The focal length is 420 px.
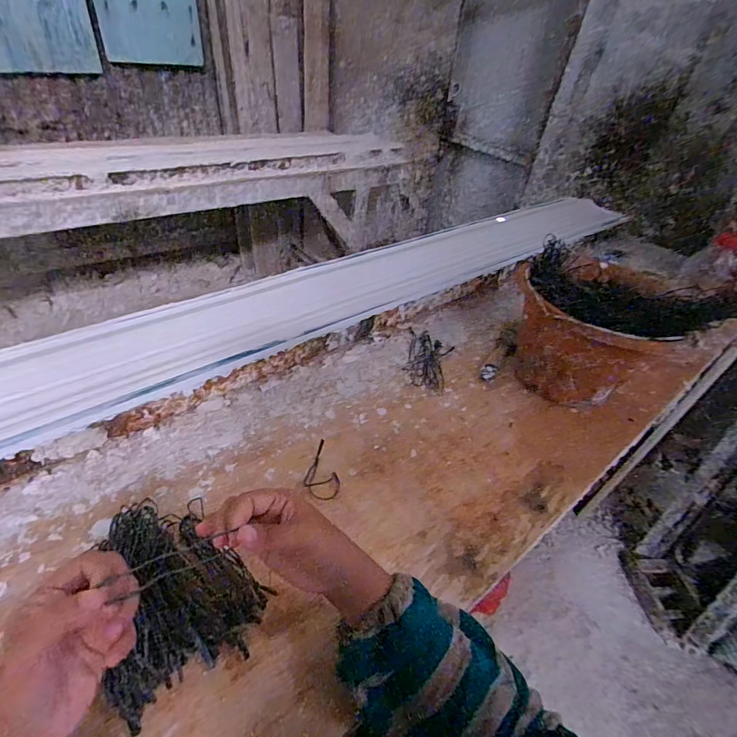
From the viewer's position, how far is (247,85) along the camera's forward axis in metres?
2.046

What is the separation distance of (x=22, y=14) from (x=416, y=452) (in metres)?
2.155

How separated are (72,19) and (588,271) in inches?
84.40

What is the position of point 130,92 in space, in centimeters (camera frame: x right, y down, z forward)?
(-110.4, -126.5, 190.7)

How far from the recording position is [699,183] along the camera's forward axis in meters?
1.177

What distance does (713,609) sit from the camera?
44.42 inches

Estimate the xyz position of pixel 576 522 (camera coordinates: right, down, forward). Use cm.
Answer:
(67.2, 50.7, 138.6)

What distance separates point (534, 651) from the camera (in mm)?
1071

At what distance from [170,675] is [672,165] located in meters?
1.639

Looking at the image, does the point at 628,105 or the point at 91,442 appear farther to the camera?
the point at 628,105

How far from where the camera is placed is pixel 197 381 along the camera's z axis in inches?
20.92

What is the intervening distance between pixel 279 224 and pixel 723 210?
2.005 meters

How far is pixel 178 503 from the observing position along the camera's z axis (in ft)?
1.479

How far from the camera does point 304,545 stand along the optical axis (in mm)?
330

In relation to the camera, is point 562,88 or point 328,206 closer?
point 562,88

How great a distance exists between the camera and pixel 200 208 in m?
1.382

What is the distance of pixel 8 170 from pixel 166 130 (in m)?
1.206

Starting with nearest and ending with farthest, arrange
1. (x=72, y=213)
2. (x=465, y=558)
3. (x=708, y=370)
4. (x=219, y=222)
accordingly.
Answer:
1. (x=465, y=558)
2. (x=708, y=370)
3. (x=72, y=213)
4. (x=219, y=222)

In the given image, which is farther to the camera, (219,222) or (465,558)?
(219,222)

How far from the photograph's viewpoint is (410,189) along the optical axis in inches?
87.68

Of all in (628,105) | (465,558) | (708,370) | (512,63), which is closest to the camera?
(465,558)

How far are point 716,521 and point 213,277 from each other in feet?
8.047

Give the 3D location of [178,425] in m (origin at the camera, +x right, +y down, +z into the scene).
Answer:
(-0.252, 0.076, 0.534)
